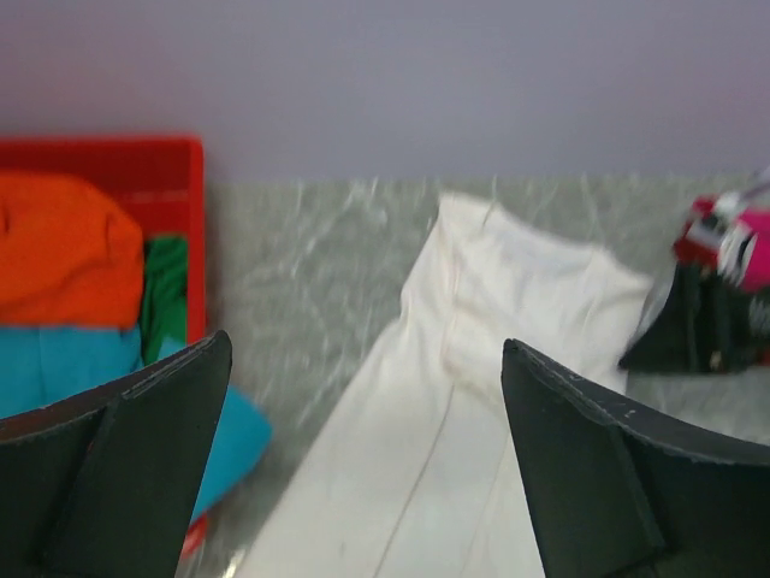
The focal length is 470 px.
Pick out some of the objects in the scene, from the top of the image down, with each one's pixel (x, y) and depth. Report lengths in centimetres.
- red plastic bin: [159, 180], 56.0 cm
- orange cloth: [70, 254], 42.0 cm
- green cloth: [163, 314], 45.7 cm
- blue cloth: [41, 366], 38.1 cm
- blue cloth: [242, 435], 33.0 cm
- white cloth: [414, 470], 42.3 cm

